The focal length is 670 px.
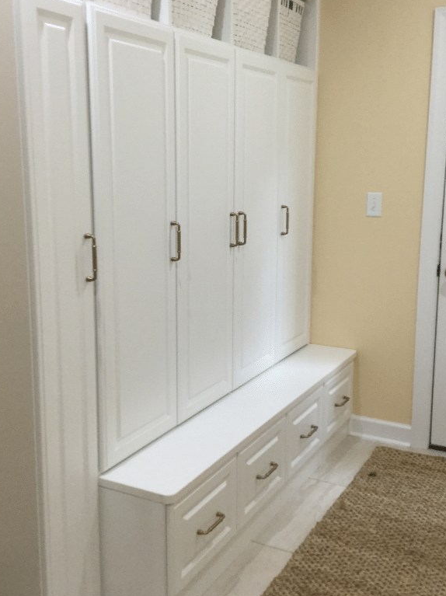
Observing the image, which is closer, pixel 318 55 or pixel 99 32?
pixel 99 32

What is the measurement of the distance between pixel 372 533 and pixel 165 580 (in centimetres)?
93

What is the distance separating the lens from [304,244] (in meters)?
3.37

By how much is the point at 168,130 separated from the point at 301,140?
3.83 ft

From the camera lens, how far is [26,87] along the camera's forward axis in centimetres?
167

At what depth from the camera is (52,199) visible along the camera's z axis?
1770 millimetres

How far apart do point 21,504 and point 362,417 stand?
2.07 metres

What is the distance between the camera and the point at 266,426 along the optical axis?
2.55 m

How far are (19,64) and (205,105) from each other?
2.86 ft

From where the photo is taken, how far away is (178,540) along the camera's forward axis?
2.04 metres

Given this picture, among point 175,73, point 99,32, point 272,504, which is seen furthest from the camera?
point 272,504

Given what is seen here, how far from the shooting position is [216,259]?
2575 mm

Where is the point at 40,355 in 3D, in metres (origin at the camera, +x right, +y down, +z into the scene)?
(-0.48, 0.15, 1.79)

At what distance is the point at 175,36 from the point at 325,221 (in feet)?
4.93

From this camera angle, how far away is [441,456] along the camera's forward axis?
10.7 ft

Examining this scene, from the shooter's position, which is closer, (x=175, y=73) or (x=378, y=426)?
(x=175, y=73)

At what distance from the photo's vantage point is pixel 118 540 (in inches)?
81.3

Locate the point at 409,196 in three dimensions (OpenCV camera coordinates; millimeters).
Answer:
(897, -489, 3219)

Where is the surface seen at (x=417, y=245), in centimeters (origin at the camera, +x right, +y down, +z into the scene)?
(94, -25, 324)

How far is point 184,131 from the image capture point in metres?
2.30

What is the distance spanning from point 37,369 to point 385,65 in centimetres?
227

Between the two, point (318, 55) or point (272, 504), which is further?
point (318, 55)

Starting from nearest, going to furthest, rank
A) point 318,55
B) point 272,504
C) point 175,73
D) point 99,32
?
point 99,32, point 175,73, point 272,504, point 318,55
